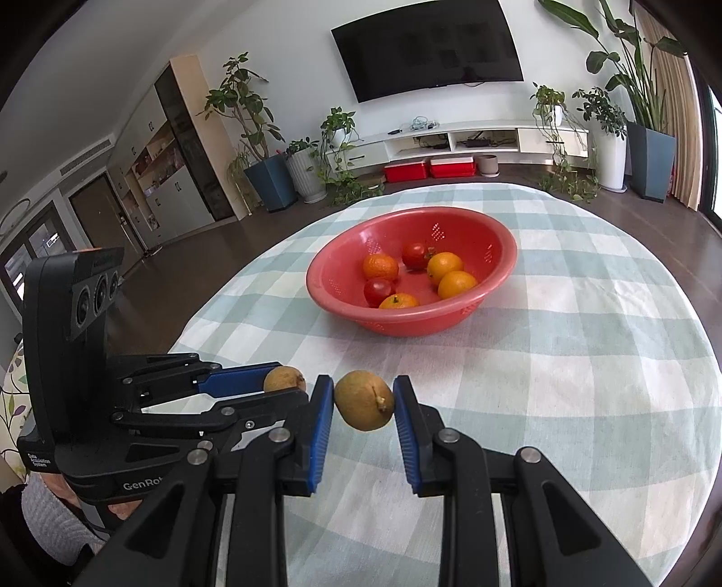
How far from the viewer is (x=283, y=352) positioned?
0.904 ft

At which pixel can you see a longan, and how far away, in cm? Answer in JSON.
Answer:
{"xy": [363, 400], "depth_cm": 10.8}

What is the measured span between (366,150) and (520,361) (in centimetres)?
210.6

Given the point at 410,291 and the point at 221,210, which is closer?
the point at 410,291

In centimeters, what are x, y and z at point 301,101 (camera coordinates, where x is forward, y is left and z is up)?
(189.2, 54.6, 189.5)

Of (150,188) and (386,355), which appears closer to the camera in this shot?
(386,355)

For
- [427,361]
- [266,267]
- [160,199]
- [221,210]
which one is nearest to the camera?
[427,361]

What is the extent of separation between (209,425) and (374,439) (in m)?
0.115

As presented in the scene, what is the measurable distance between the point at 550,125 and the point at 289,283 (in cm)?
188.2

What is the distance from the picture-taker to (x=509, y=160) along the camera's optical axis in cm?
172.3

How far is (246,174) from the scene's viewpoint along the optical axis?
2.290 meters

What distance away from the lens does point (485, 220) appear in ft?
0.815

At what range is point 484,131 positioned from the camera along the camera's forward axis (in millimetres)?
1590

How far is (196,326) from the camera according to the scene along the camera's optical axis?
1.202 feet

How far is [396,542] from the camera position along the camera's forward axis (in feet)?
0.399

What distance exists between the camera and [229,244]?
2352 millimetres

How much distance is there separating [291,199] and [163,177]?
2.500 m

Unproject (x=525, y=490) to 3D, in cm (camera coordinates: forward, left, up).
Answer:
(5.2, -4.2, -4.6)
